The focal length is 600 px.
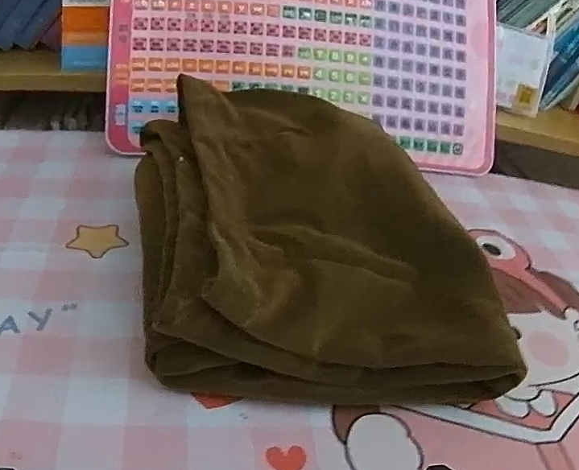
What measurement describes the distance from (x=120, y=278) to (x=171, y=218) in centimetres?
5.8

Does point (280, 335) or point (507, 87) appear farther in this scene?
point (507, 87)

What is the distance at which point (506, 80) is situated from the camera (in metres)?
0.522

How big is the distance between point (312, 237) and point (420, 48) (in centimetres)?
25.3

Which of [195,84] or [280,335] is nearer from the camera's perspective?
[280,335]

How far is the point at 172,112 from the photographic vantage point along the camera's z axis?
42.1 cm

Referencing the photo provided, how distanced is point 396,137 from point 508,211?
0.104 meters

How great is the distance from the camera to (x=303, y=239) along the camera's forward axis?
282 millimetres

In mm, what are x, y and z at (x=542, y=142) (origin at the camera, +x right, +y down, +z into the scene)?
(234, -92, 521)

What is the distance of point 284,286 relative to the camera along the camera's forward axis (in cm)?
25.3

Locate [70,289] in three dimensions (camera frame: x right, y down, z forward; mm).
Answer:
(-111, 26, 292)

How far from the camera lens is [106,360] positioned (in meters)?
0.255

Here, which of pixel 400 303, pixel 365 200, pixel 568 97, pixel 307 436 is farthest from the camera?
pixel 568 97

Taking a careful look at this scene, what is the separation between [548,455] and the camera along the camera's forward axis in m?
0.248

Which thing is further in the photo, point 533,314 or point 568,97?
point 568,97

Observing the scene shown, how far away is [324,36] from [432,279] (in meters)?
0.239

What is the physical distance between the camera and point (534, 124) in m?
0.529

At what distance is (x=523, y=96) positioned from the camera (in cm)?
52.8

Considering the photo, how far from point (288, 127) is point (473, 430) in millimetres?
199

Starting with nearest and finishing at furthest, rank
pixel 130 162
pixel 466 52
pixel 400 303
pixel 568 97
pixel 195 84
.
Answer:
1. pixel 400 303
2. pixel 195 84
3. pixel 130 162
4. pixel 466 52
5. pixel 568 97

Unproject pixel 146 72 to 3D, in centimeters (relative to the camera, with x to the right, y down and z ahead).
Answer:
(-9.9, -11.9, 41.4)

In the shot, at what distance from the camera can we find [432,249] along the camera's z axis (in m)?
0.291

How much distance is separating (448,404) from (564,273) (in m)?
0.178
